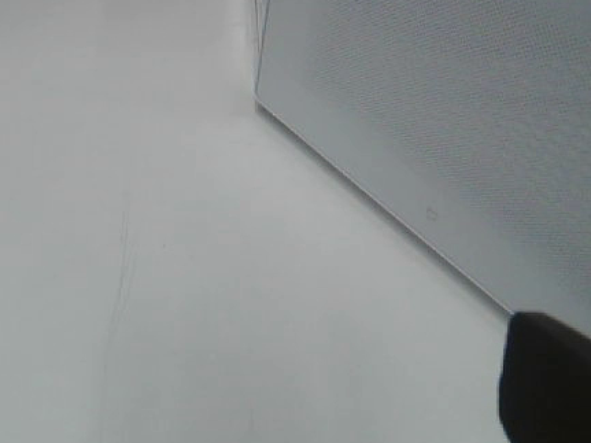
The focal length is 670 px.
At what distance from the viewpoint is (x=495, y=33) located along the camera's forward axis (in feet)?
1.138

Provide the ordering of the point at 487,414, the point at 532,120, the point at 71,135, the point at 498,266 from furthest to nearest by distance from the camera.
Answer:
the point at 71,135
the point at 498,266
the point at 487,414
the point at 532,120

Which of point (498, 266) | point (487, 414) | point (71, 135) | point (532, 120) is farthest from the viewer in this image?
point (71, 135)

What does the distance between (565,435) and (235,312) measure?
310 mm

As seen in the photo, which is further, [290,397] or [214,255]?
[214,255]

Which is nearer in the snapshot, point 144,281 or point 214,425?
point 214,425

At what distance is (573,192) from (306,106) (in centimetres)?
20.0

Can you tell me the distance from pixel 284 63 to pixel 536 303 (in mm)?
230

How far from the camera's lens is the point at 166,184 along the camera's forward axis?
1.538 ft

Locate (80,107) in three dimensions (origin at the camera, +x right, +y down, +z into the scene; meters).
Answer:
(-0.166, -0.088, 0.510)

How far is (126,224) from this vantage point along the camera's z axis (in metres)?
0.441

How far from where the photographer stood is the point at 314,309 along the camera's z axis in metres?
0.416

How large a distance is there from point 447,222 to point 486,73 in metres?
0.112

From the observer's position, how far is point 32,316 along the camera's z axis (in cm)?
38.7

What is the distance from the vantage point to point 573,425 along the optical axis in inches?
4.16

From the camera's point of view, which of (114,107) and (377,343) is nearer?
(377,343)

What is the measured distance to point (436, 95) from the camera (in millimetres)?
393

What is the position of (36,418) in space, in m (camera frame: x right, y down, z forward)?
(-0.135, 0.103, 0.348)

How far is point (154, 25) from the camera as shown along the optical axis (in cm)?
59.0

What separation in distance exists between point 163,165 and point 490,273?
23.1cm

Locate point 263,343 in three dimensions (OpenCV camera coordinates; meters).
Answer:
(-0.019, 0.071, 0.396)

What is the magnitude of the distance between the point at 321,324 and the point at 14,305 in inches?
7.18

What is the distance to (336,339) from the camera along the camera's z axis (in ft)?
1.326
